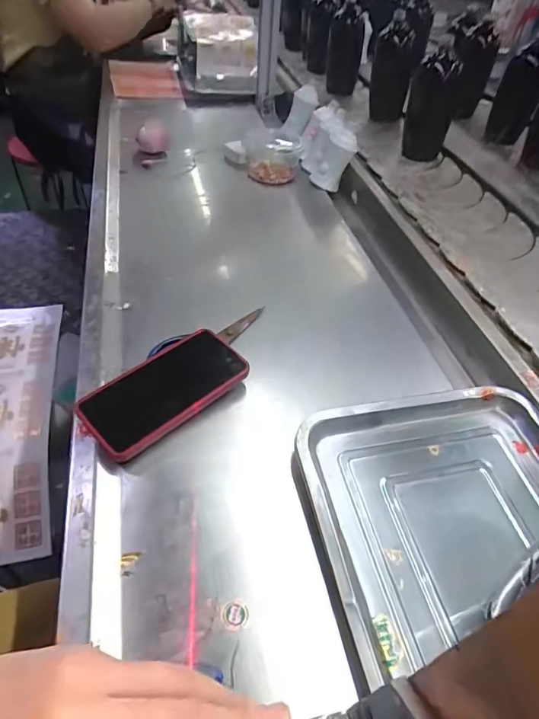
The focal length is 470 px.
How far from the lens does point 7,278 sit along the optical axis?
46.59 inches

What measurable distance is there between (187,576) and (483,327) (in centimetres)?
45.7

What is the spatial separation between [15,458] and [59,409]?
0.309 feet

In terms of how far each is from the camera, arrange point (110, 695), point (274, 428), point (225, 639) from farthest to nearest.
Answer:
point (274, 428) → point (225, 639) → point (110, 695)

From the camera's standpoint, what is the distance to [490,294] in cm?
63.6

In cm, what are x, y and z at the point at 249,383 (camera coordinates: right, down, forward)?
(-4.8, 5.7, 111.5)

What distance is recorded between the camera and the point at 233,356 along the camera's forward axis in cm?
51.1

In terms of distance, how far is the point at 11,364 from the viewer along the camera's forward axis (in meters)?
0.819

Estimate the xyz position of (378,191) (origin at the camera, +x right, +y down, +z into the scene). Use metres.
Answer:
(0.205, -0.315, 0.875)

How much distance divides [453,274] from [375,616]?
47.4cm

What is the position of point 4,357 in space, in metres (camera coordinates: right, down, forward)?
(-0.470, -0.003, 0.829)

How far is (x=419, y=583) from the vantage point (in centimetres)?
37.8

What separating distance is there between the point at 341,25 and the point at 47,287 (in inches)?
40.95

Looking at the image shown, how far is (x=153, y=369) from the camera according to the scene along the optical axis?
49.4cm

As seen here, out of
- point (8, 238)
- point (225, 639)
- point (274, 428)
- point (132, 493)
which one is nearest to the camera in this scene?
point (225, 639)

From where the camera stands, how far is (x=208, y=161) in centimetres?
97.0

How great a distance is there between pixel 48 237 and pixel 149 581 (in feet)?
4.133

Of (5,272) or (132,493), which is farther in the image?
(5,272)

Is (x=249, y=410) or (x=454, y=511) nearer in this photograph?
(x=454, y=511)

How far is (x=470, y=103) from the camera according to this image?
116.4 cm

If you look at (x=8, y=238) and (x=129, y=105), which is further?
(x=8, y=238)

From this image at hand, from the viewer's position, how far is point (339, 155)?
34.55 inches

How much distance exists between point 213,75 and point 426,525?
4.825ft
